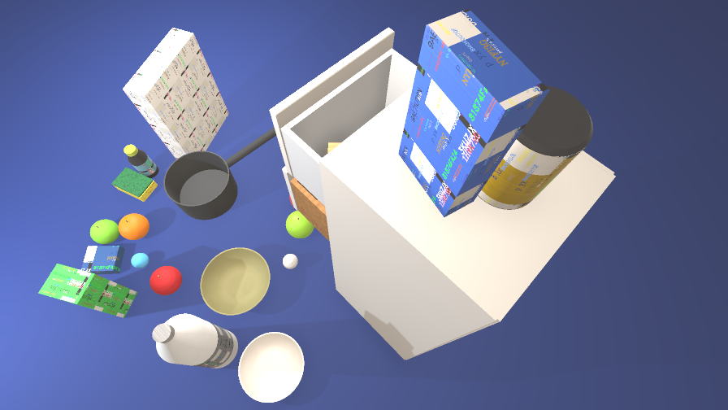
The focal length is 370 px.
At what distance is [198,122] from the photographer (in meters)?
1.063

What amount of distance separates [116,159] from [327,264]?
716 mm

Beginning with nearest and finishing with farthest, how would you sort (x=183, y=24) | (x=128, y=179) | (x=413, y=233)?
(x=413, y=233) < (x=128, y=179) < (x=183, y=24)

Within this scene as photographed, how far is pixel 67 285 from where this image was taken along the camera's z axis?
0.780 m

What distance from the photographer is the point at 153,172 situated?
3.563 ft

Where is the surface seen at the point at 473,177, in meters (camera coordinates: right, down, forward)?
(0.094, -0.023, 0.322)

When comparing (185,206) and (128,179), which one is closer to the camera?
(185,206)

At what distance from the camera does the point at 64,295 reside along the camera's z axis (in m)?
0.771

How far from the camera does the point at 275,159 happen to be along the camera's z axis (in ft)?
3.742

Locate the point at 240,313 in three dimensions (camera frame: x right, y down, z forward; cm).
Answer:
(-29.8, 26.1, 89.8)

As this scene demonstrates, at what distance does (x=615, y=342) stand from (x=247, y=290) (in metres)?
0.945

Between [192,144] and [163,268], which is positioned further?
[192,144]

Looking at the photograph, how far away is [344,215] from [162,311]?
0.711 m

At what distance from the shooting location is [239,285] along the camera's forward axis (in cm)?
96.8

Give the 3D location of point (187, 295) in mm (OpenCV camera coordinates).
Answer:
(-452, 232, 955)

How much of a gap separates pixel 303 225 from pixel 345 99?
0.515 metres

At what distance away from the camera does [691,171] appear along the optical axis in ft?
3.864

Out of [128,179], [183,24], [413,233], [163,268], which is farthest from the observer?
[183,24]

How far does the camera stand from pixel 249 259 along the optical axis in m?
0.982

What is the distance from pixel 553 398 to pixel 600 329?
0.726ft

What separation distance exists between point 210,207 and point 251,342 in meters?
0.363

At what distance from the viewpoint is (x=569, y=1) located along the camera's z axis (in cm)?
151.2
